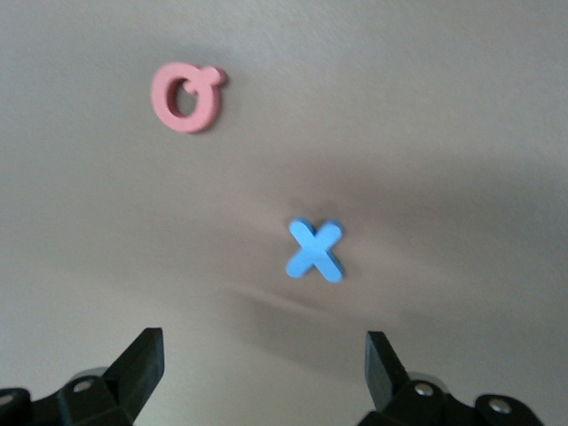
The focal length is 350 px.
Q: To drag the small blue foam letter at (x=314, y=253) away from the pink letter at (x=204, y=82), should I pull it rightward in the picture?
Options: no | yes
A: yes
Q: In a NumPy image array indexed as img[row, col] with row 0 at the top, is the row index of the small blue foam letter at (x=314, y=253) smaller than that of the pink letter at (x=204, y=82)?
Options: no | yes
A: no
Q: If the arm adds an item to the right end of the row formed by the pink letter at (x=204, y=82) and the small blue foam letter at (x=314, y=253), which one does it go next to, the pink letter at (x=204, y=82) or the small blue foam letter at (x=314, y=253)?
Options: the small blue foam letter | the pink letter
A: the small blue foam letter
